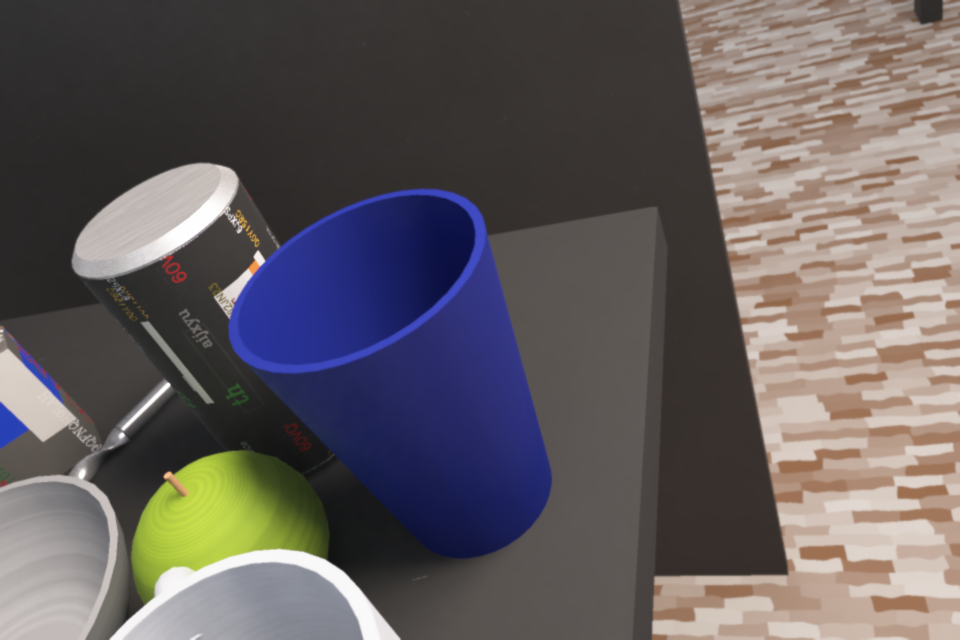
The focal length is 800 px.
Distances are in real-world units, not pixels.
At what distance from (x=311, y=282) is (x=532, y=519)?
112 millimetres

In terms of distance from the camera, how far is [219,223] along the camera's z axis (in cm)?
27.7

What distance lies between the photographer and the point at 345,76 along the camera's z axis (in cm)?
60.8

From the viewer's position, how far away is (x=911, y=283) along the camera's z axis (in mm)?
1216

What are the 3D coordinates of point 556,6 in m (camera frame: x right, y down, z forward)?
(0.052, -0.211, 0.541)

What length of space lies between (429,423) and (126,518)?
205 mm

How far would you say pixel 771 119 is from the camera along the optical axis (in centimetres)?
167.6

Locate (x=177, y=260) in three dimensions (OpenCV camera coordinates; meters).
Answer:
(-0.102, -0.020, 0.270)

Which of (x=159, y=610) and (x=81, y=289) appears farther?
(x=81, y=289)

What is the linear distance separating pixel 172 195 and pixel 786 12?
2.058 m

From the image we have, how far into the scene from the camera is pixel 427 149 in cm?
63.9

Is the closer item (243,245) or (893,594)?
(243,245)

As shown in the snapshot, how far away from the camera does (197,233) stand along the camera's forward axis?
271 mm

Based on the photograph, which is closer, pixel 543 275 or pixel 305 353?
pixel 305 353

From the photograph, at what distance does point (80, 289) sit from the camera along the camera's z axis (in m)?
0.838

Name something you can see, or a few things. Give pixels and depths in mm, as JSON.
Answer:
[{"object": "can", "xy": [186, 298], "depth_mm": 278}]

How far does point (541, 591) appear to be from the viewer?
261mm

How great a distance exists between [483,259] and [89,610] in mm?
225
